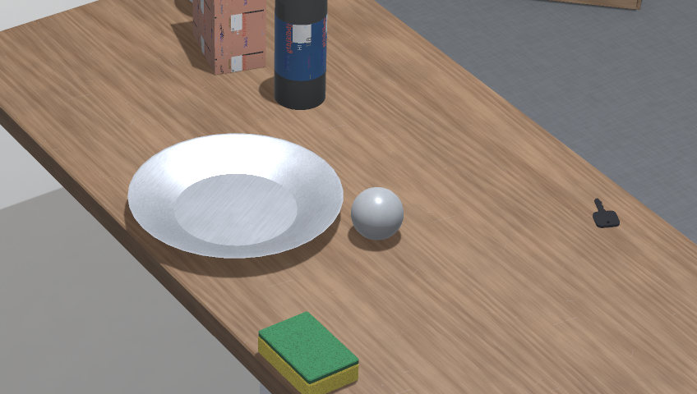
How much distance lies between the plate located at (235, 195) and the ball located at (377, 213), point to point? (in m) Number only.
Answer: 0.18
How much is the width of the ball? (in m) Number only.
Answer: 0.05
